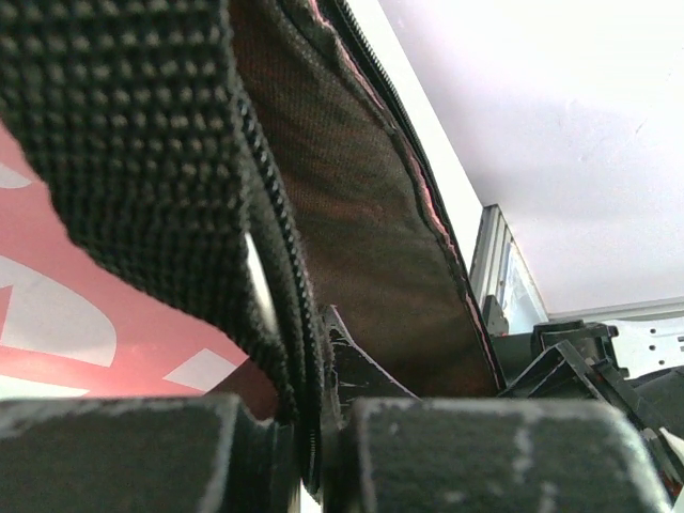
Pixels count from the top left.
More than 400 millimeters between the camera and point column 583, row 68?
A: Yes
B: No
A

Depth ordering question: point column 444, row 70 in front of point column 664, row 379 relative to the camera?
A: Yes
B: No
B

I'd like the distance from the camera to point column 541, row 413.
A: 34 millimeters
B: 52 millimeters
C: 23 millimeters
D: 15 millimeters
A

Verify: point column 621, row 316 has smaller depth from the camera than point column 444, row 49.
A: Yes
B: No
B

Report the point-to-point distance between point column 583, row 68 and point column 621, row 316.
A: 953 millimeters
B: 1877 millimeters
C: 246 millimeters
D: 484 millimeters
D

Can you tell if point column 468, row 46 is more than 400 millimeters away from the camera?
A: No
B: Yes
B

